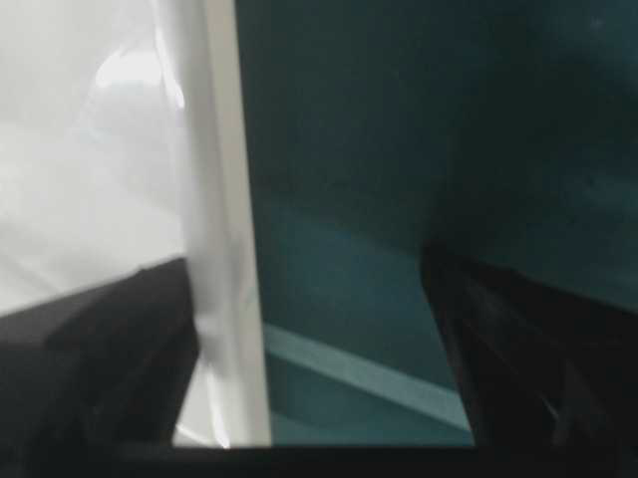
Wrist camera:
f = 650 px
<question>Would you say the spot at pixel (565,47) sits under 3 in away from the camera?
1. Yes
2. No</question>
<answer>2</answer>
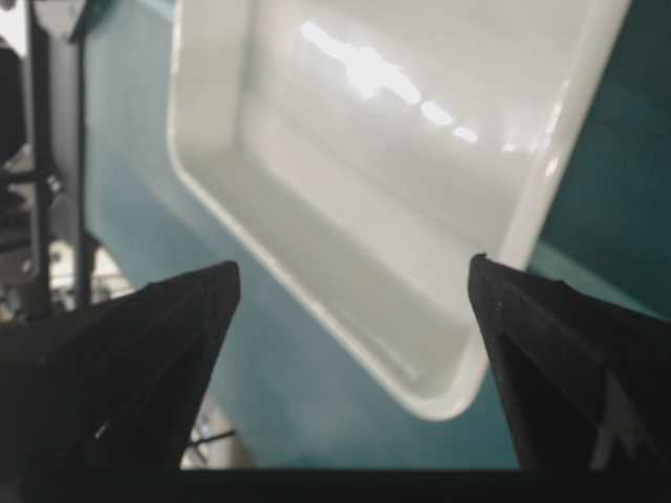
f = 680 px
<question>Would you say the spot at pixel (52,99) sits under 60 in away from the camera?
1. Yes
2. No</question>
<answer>1</answer>
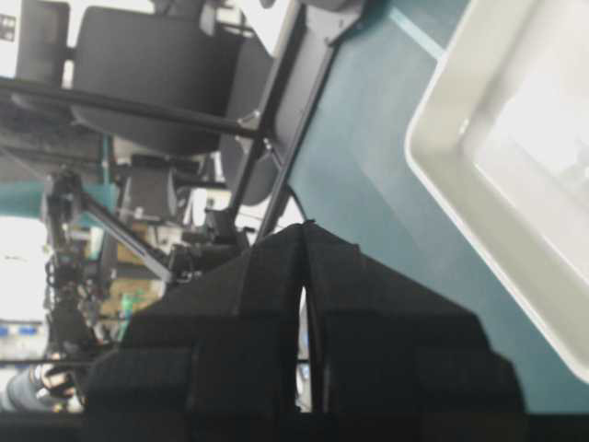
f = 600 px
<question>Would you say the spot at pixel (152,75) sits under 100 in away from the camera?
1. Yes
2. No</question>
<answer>1</answer>
